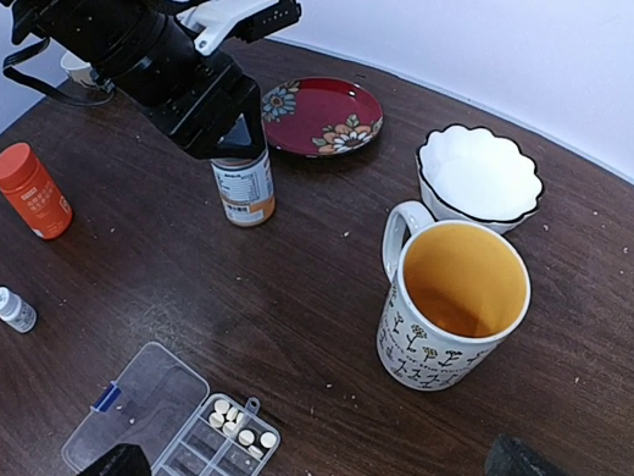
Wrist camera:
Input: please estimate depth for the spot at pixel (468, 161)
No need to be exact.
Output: Around 44 centimetres.
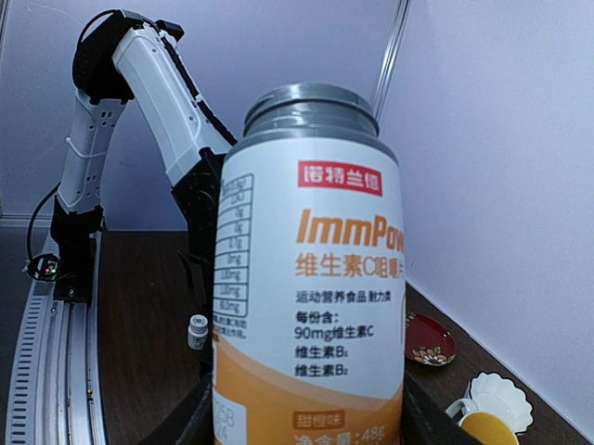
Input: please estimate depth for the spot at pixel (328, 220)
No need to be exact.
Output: Around 7 centimetres.
